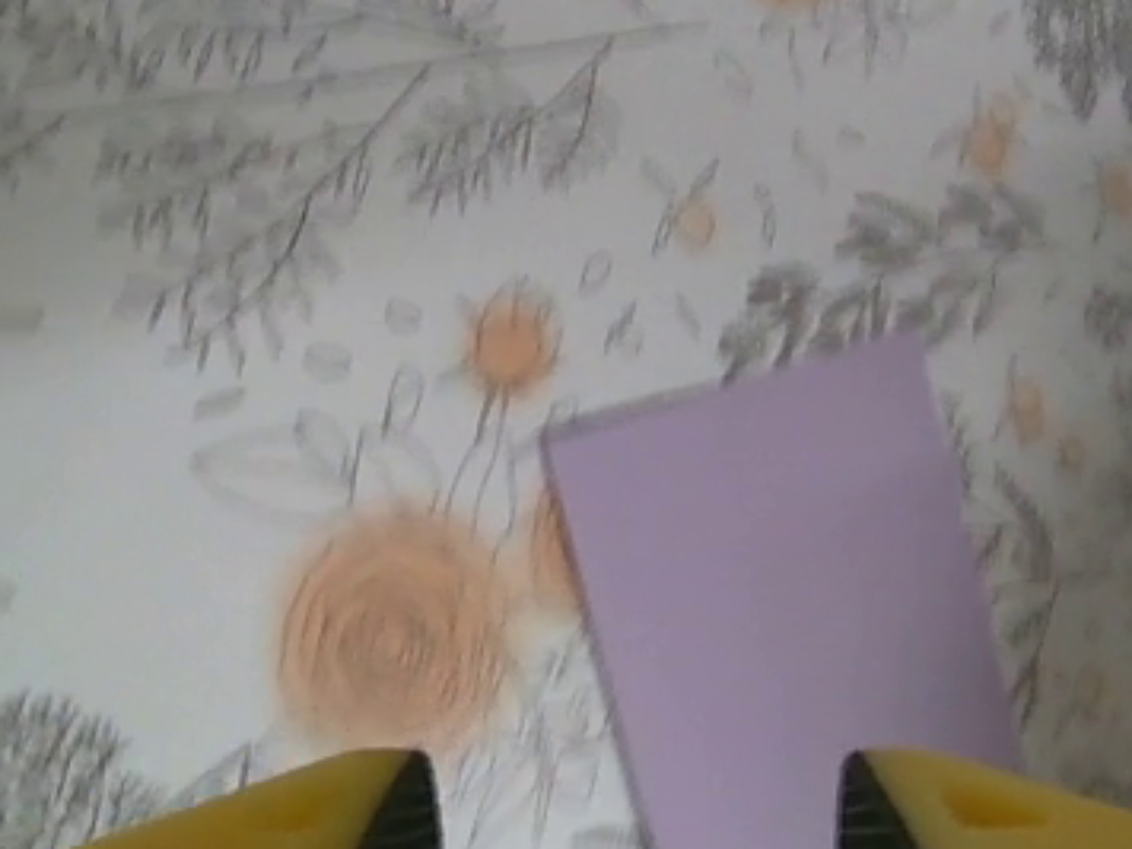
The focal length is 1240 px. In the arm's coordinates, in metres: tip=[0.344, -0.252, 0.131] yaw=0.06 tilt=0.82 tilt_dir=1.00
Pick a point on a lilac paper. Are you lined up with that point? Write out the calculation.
Lilac paper: pixel (783, 596)
Spot straight below the gripper: (235, 691)
Offset right in the picture ≈ 0.108 m
Offset up in the picture ≈ 0.013 m
Picture right, in the arm's axes = (cos(yaw), sin(yaw)) = (cos(0.06), sin(0.06)) = (0.998, 0.060)
Picture up, in the arm's axes = (-sin(yaw), cos(yaw)) = (-0.060, 0.998)
Move = offset right × picture right + offset up × picture up = 0.108 × (0.998, 0.060) + 0.013 × (-0.060, 0.998) = (0.107, 0.019) m
Target = tip + move = (0.344, -0.252) + (0.107, 0.019) = (0.451, -0.233) m
Distance to move = √(0.107² + 0.019²) = 0.109 m
Lined up (within 0.02 m)? 0.109 ≥ 0.02, so no
